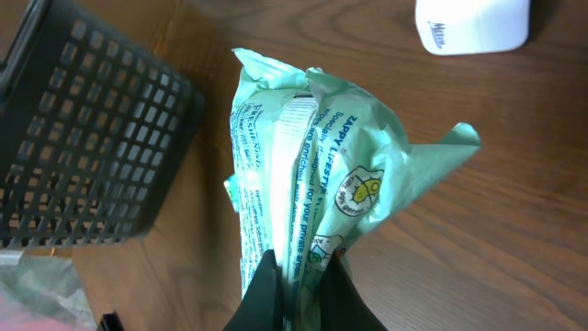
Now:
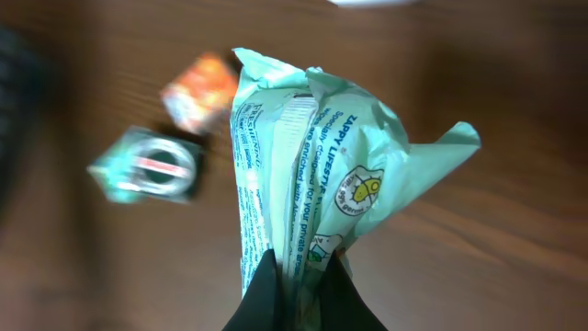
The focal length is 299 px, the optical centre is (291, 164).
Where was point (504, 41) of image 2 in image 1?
out of view
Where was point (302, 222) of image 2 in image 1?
moved
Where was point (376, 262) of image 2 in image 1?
[451, 307]
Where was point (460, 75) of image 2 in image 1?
[569, 127]
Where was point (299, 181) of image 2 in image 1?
moved
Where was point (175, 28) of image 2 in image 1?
hidden
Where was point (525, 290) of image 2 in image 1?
out of view
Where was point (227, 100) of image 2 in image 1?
hidden
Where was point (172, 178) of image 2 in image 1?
hidden
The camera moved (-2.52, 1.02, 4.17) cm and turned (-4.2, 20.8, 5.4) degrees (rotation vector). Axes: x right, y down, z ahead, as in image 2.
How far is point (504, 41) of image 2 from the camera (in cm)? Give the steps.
In image 1: out of view, so can't triangulate
Depth by eye ≈ 24.6 cm
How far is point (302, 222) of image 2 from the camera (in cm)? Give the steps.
In image 1: it moved, so can't triangulate
Depth by eye ≈ 7.9 cm
